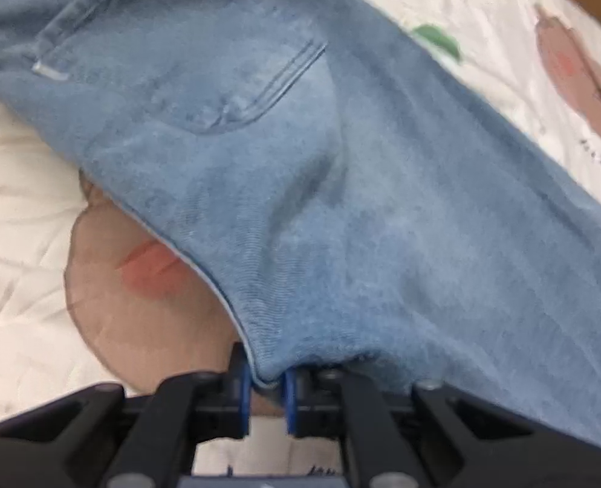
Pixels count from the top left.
Q1. How far back from the lens is point <37, 346>?
[A] 96 mm
[B] 197 mm
[C] 47 mm
A1. B

Q2. How far back from the lens is point <50, 378>?
[A] 192 mm
[B] 384 mm
[C] 765 mm
[D] 1527 mm
A2. A

Q3. How far back from the lens is point <36, 360>?
[A] 48 mm
[B] 389 mm
[C] 194 mm
[D] 97 mm
A3. C

Q4. How far back from the lens is point <561, 56>?
[A] 237 mm
[B] 419 mm
A4. B

